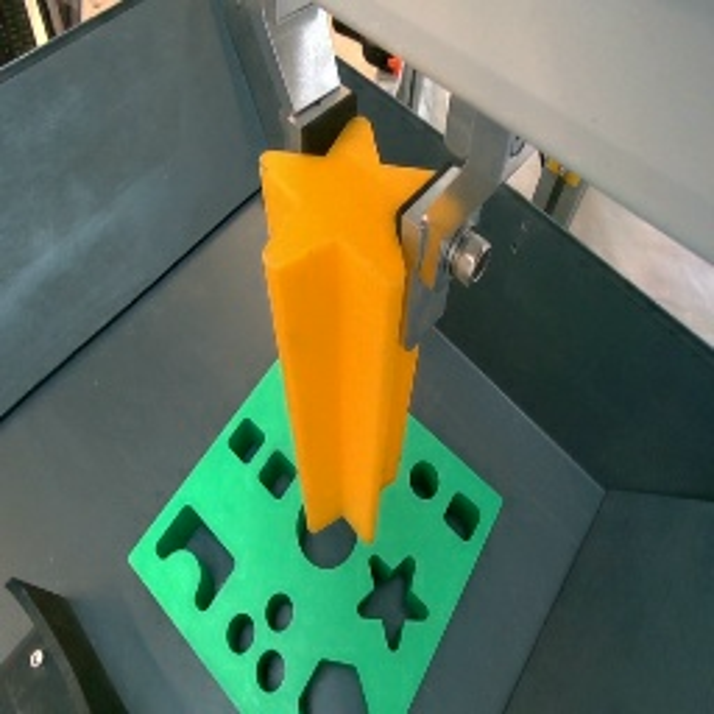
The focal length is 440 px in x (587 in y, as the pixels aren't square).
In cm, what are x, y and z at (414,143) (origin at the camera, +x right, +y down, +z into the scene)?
(6.7, -16.3, 44.3)

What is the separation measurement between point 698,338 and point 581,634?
0.201 metres

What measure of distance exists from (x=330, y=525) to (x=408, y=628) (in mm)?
105

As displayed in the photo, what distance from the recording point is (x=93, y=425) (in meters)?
0.455

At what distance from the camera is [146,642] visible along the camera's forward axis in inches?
14.89

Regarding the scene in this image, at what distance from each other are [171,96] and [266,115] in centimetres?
11.7

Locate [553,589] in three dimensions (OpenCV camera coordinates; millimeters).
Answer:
(191, 163, 403)

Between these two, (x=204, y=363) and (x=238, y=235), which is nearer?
(x=204, y=363)

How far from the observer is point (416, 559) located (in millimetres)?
362

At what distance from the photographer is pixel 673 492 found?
1.275 feet

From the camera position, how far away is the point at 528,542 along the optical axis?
419 mm

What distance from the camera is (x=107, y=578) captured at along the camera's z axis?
397mm

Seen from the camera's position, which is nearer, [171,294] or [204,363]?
[204,363]

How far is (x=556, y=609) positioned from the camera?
0.390m

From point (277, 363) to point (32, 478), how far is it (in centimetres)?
26.1

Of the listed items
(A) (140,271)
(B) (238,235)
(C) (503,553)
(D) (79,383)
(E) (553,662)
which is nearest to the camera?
(E) (553,662)

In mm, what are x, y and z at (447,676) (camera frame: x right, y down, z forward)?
(86, 208, 374)

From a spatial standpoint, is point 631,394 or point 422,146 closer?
point 631,394

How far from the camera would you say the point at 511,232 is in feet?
1.330

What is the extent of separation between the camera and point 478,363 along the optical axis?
19.33 inches

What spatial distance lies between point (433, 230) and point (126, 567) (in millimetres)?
406

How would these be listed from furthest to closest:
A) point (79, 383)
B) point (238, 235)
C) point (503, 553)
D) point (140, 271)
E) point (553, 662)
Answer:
1. point (238, 235)
2. point (140, 271)
3. point (79, 383)
4. point (503, 553)
5. point (553, 662)

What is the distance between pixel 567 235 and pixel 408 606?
27.8cm
